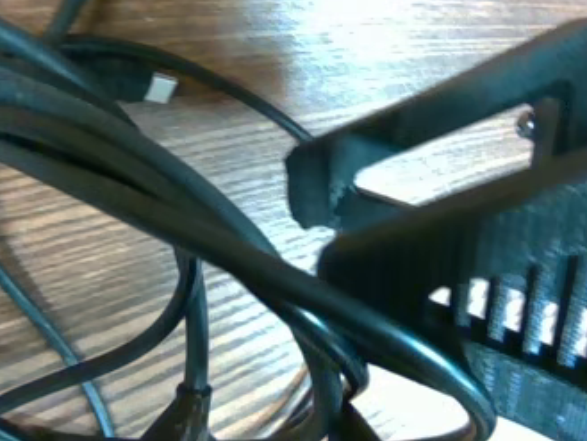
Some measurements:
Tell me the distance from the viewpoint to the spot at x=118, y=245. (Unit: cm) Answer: about 14.9 cm
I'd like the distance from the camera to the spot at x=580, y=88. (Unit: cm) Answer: about 12.3 cm
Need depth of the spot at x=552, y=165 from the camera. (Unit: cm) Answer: about 7.3 cm
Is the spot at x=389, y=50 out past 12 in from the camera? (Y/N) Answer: N
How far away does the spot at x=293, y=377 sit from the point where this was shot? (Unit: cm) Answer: about 19.9 cm
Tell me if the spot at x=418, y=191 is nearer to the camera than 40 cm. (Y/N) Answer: Y
